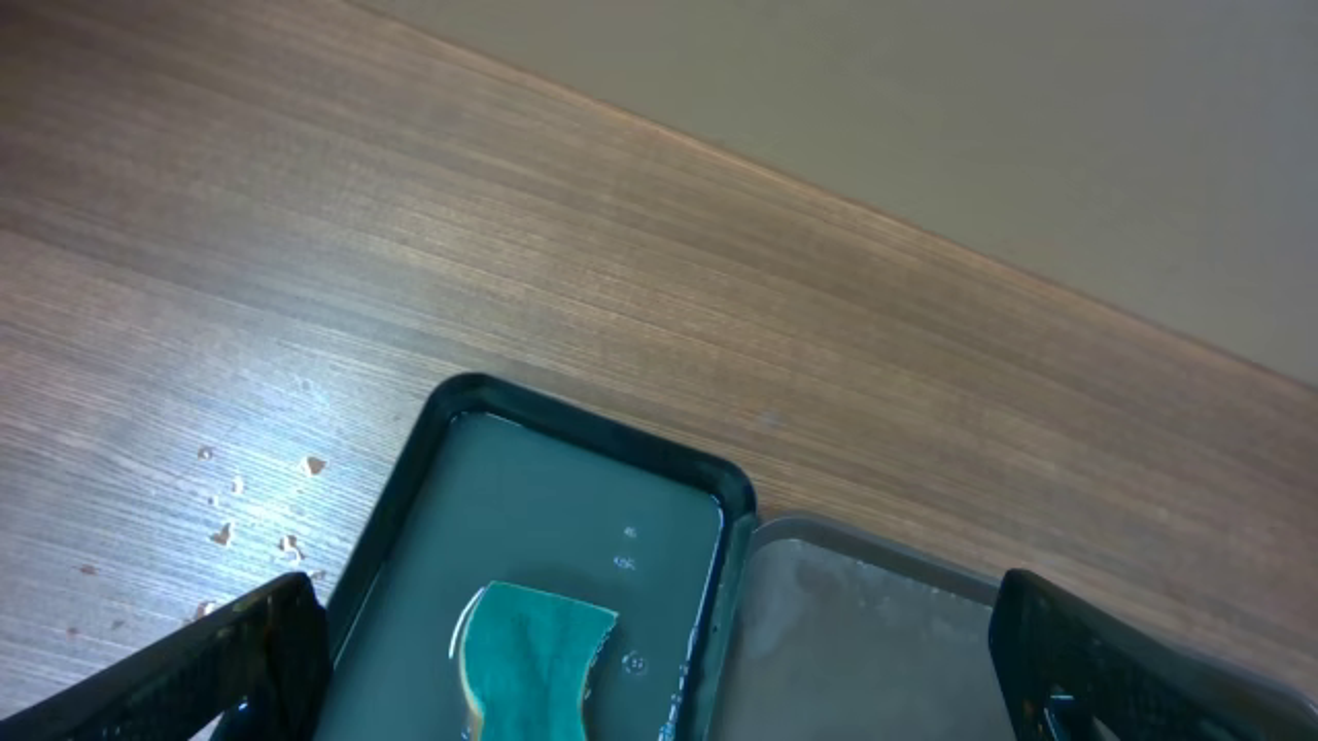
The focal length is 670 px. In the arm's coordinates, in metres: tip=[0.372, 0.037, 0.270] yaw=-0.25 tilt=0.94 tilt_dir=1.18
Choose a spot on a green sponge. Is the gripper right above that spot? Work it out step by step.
Green sponge: at (532, 630)
Where the gripper would land: (548, 679)
Error right in the image ≈ -0.010 m
Error up in the image ≈ 0.021 m
Image right, in the arm's axes = (cos(yaw), sin(yaw)) = (cos(-0.25), sin(-0.25)) = (0.969, -0.247)
Image up, in the arm's axes = (-sin(yaw), cos(yaw)) = (0.247, 0.969)
Move = error right × image right + error up × image up = -0.010 × (0.969, -0.247) + 0.021 × (0.247, 0.969) = (-0.005, 0.023) m
Target = tip + move = (0.372, 0.037) + (-0.005, 0.023) = (0.367, 0.060) m
Distance to move = √((-0.005)² + 0.023²) = 0.024 m
Lined up (within 0.02 m)? 0.024 ≥ 0.02, so no
